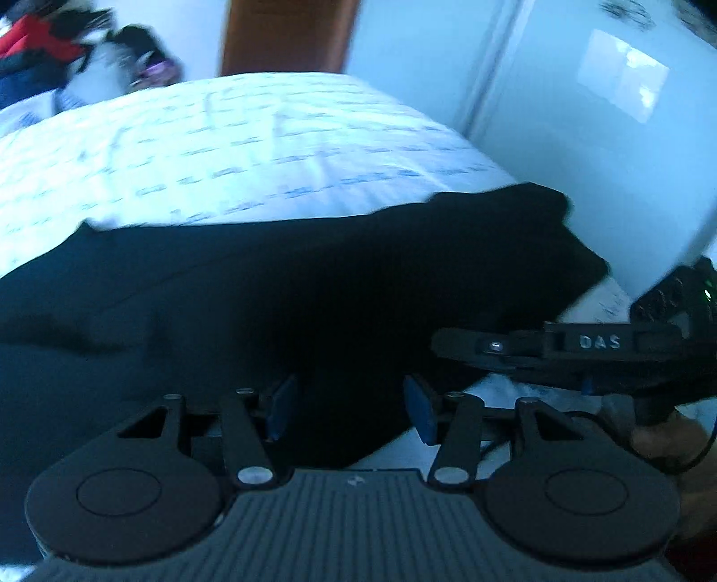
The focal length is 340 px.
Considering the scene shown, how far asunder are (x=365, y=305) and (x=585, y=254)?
1.017ft

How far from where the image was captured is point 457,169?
15.66 inches

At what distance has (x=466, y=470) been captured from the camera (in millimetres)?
60

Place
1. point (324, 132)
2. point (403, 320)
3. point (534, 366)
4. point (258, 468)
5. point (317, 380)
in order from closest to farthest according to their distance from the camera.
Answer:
point (258, 468) < point (534, 366) < point (317, 380) < point (403, 320) < point (324, 132)

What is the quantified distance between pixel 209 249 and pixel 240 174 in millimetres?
124

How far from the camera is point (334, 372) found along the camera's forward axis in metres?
0.174

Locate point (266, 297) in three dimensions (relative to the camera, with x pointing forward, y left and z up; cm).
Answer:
(18.1, 4.9, 0.2)

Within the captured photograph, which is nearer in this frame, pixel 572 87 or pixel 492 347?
pixel 492 347

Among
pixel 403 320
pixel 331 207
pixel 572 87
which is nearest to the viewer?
pixel 403 320

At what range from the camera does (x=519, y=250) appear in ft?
0.970

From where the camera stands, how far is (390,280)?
22.7 cm

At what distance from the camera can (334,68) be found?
1267 mm

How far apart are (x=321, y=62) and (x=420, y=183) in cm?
238.8

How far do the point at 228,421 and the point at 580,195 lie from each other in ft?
2.654

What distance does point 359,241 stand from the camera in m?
0.238

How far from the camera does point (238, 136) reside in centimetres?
35.5

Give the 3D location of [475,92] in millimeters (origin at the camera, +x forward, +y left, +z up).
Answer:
(764, -337, 585)

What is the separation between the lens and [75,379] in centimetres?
11.6

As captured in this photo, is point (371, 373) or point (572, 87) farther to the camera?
point (572, 87)

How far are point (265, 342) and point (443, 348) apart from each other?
0.094m

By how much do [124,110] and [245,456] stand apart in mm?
593

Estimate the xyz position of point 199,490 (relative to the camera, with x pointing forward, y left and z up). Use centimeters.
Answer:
(5.1, 3.0, -3.6)
